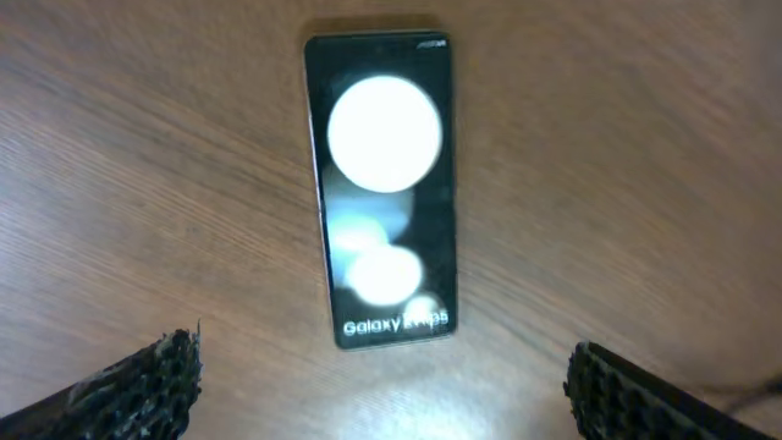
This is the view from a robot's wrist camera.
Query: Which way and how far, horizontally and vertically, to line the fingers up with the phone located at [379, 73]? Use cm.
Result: left: 0.5, up: 5.2
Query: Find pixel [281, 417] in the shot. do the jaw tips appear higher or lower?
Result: higher
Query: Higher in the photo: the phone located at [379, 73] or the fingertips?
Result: the phone located at [379, 73]
